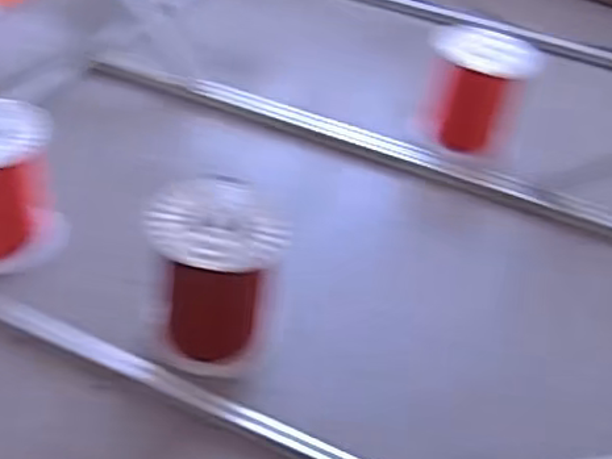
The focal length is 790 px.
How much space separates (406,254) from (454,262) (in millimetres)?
103

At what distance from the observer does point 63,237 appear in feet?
4.417

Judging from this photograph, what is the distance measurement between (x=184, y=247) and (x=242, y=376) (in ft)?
0.882

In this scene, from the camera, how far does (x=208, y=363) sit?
1.247 metres

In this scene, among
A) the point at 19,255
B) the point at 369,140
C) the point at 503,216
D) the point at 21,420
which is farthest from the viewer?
the point at 369,140

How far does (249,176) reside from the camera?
1.759 m

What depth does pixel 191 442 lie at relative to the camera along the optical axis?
46.53 inches

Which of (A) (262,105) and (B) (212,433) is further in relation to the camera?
(A) (262,105)

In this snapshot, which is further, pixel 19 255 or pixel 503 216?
pixel 503 216

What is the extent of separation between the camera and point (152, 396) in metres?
1.233

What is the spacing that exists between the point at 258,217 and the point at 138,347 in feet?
0.945

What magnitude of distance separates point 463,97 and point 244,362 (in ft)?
2.766

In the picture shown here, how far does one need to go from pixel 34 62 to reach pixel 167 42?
0.316m

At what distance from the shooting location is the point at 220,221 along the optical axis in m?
1.183

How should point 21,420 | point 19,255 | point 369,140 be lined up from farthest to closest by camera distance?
point 369,140 → point 19,255 → point 21,420

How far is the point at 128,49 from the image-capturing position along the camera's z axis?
1.859 m

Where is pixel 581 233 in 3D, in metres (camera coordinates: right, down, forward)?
(0.538, 0.008, 1.586)

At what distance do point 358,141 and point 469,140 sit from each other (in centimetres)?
25.0

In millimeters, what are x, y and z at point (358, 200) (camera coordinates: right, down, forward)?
(115, -64, 1742)

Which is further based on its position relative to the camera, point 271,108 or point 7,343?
point 271,108

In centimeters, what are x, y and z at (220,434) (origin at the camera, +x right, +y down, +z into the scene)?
(-12.9, 31.0, 119.1)

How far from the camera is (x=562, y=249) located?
1585mm

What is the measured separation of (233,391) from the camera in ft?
4.093
